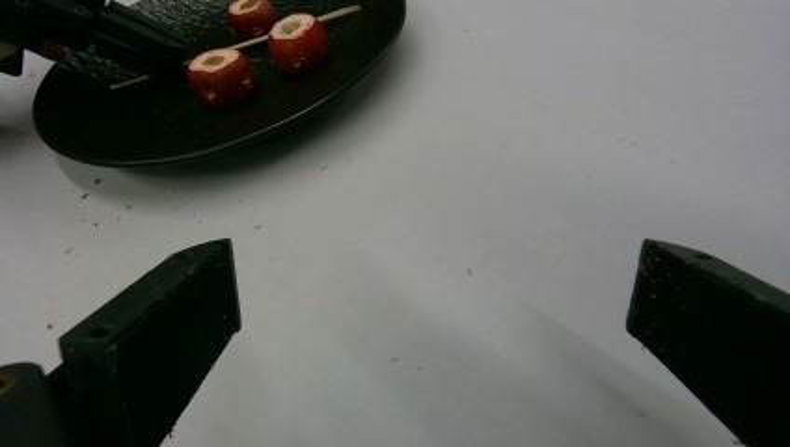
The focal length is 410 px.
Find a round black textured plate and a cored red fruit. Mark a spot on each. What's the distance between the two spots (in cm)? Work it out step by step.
Round black textured plate: pixel (140, 125), depth ≈ 20.1 cm
Cored red fruit: pixel (297, 34), depth ≈ 19.8 cm
Gap across the image ≈ 9.1 cm
Depth gap = 20.1 - 19.8 = 0.3 cm
Straight-line distance = √(gap across the image² + depth gap²) = √(9.1² + 0.3²) = 9.1 cm
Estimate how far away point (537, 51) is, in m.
0.211
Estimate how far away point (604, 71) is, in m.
0.192
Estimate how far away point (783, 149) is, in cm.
14.8
